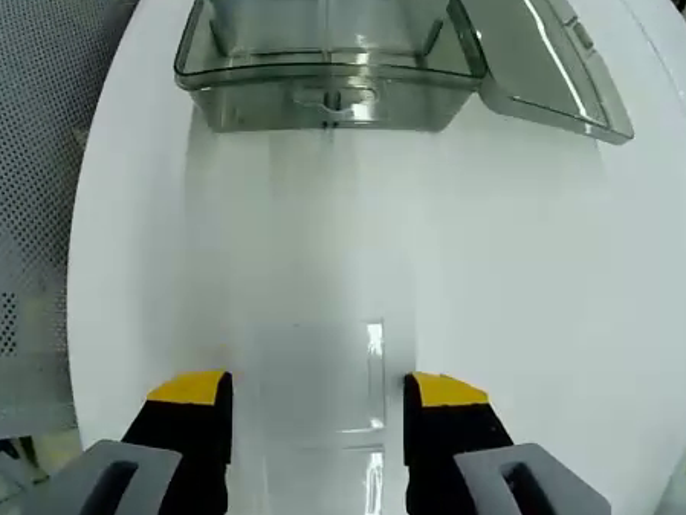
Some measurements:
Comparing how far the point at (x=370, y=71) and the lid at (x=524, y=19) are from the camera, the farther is the lid at (x=524, y=19).
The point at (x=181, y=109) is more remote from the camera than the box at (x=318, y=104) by 2.1 cm.
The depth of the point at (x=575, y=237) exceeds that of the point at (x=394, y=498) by 2.3 cm.
